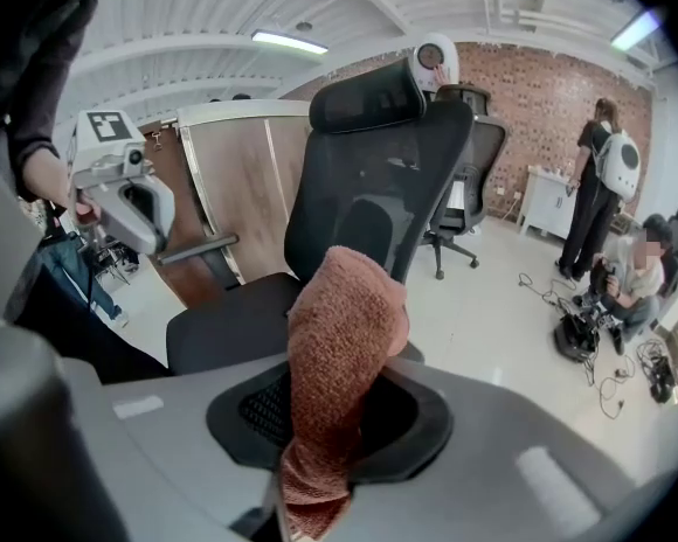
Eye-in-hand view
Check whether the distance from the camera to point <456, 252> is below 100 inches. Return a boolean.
true

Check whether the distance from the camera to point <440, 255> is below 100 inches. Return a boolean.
true

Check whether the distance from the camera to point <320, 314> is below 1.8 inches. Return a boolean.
false

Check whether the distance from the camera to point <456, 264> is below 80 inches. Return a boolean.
true

